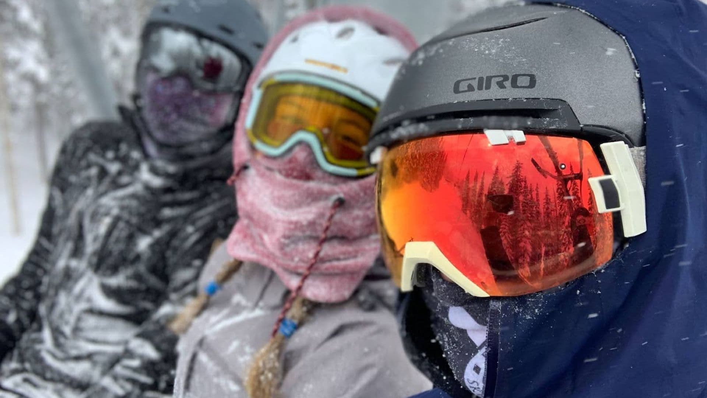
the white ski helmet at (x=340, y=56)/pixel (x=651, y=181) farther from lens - the white ski helmet at (x=340, y=56)
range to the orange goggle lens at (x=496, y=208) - 16.4 inches
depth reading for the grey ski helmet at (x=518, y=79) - 16.8 inches
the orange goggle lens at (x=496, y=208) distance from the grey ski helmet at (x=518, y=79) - 4.1 inches
